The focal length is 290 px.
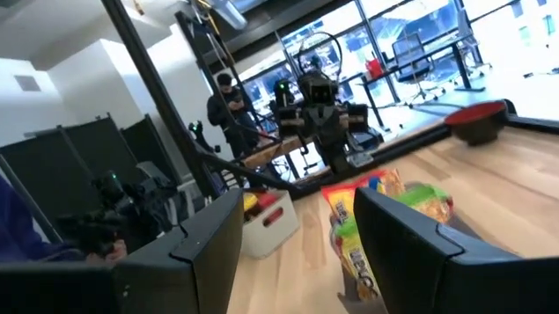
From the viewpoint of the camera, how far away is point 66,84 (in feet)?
12.40

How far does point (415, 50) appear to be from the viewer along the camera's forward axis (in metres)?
3.68

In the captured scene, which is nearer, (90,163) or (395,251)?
(395,251)

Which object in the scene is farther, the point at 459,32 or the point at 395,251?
the point at 459,32

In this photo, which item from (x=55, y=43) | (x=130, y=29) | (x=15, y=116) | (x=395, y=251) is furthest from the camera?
(x=55, y=43)

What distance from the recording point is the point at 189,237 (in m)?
0.07

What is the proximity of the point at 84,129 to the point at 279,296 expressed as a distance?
3.38 meters

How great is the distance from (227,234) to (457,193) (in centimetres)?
50.0

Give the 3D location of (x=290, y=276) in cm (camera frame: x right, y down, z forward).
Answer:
(1.9, 19.5, 46.8)

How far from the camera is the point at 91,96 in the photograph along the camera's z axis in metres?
3.73

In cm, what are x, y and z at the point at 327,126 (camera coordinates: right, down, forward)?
(9.4, -6.0, 55.9)

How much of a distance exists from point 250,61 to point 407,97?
2.30 meters

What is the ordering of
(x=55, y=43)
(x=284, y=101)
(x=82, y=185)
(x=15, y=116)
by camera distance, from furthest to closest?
(x=55, y=43) → (x=15, y=116) → (x=82, y=185) → (x=284, y=101)

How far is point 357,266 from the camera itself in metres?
0.27

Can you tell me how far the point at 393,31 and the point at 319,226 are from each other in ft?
13.03

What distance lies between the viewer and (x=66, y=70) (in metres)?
3.77

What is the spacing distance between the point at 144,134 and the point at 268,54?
211.2 centimetres

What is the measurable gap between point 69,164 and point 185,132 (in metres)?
2.68

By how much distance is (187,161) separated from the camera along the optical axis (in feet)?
2.56

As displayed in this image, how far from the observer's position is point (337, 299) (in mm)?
375

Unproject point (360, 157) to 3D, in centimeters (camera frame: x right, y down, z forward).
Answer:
(22.0, 0.0, 78.0)

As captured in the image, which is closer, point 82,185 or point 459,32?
point 82,185

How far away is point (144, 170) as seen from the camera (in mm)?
2631
